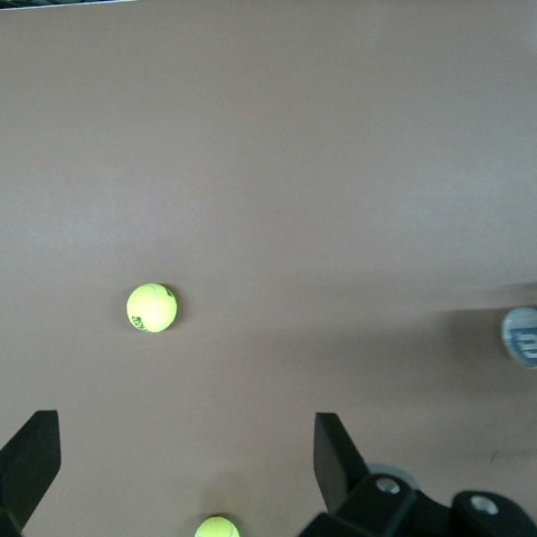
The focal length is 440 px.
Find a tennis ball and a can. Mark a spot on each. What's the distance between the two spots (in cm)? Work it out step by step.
Tennis ball: at (151, 307), depth: about 58.2 cm
Can: at (535, 332), depth: about 57.6 cm
Offset across the image: about 51.6 cm
Depth offset = 58.2 - 57.6 = 0.6 cm
Total distance = sqrt(offset across the image^2 + depth offset^2) = sqrt(51.6^2 + 0.6^2) = 51.6 cm
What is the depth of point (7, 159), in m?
0.635
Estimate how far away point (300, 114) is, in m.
0.614
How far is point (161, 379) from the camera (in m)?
0.649
